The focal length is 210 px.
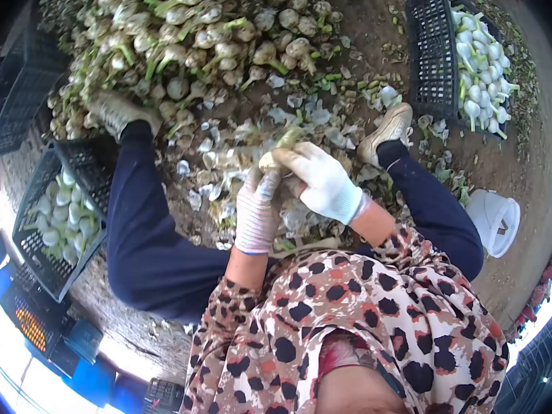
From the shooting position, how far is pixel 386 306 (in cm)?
21.1

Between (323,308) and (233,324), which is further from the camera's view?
(233,324)

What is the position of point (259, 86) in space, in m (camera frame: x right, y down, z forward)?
(-0.044, -0.325, 0.507)

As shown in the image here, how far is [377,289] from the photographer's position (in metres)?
0.237

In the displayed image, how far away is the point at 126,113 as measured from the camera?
0.382m

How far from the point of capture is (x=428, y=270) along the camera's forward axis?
22.6 centimetres

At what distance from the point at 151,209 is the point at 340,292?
0.375 metres

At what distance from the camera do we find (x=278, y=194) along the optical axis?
37.7cm

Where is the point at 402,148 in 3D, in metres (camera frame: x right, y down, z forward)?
(0.344, -0.163, 0.491)

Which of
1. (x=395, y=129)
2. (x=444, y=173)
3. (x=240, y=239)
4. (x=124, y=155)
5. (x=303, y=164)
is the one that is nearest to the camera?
(x=303, y=164)

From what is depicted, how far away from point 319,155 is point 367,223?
130 mm

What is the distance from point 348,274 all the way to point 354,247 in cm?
50.5

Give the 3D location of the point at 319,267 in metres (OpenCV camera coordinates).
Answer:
(0.063, 0.088, 0.296)

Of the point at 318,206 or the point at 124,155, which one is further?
the point at 124,155

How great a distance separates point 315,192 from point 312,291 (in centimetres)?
14.1

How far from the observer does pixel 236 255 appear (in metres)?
0.331

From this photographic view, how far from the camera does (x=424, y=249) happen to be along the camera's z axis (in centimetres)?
29.2

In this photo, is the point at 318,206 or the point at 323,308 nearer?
the point at 323,308

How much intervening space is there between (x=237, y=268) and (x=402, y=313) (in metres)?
0.250

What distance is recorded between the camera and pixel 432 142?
1.948 feet

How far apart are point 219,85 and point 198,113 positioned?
109 mm

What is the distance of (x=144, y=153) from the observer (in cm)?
41.9

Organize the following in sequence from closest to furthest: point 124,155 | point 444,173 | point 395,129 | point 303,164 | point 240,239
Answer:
1. point 303,164
2. point 240,239
3. point 124,155
4. point 395,129
5. point 444,173
